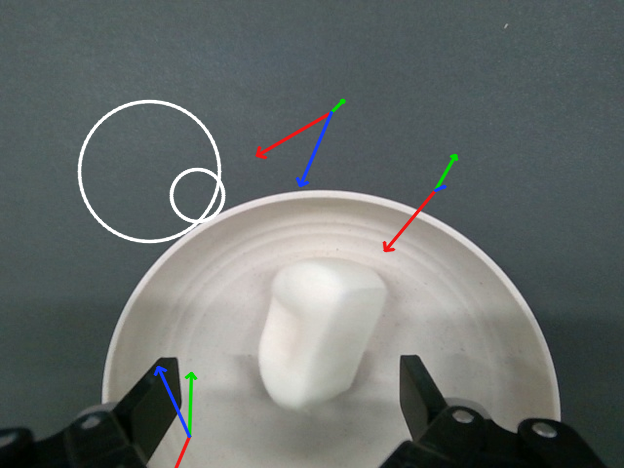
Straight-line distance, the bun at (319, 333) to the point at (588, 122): 15.7cm.
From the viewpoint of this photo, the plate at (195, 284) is 17.9cm away.
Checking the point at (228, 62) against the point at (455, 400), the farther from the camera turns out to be the point at (228, 62).
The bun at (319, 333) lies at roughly 17.3cm from the camera.
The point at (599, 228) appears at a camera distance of 17.5cm.
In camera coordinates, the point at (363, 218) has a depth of 17.4cm.
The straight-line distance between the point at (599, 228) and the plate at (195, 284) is 19.2cm.
